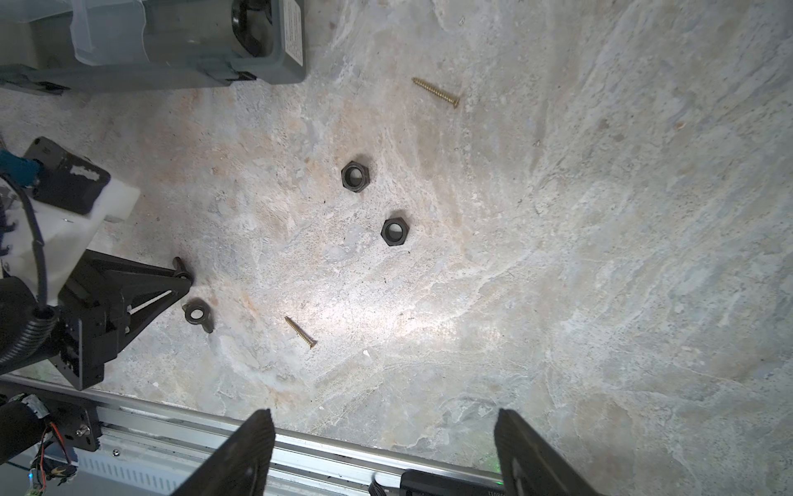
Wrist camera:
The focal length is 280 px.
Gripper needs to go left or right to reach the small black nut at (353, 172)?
Left.

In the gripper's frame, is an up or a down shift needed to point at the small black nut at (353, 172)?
Up.

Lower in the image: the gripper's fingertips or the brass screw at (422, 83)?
The gripper's fingertips.

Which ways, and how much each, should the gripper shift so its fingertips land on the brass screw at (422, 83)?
3.2 cm right, 10.9 cm up and 18.0 cm forward.

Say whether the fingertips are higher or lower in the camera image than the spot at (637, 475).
Higher.

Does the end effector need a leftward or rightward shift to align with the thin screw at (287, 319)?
Left.

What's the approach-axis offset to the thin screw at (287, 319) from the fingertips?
About 16.7 cm.

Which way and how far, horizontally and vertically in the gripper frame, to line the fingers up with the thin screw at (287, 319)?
9.2 cm left and 8.1 cm down.

